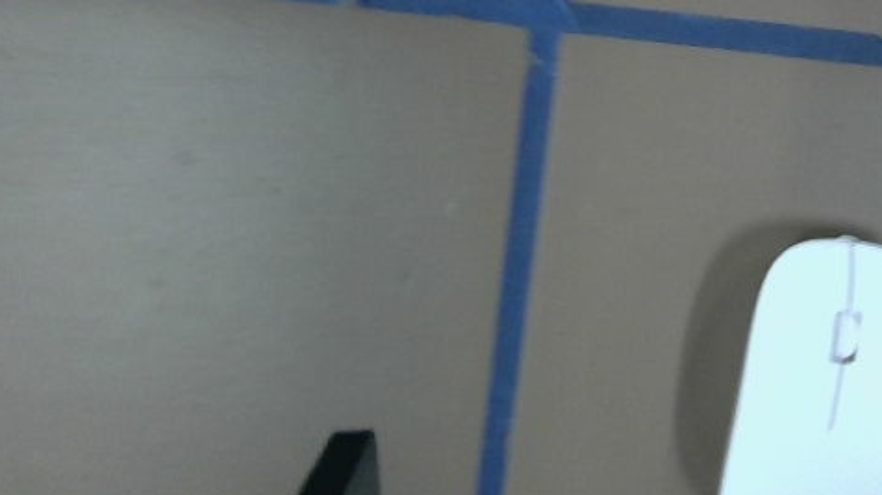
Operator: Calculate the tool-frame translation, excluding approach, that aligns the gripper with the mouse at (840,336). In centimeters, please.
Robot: 7.7 to the right; 2.3 down
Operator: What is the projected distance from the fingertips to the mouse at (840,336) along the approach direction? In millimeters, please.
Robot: 123
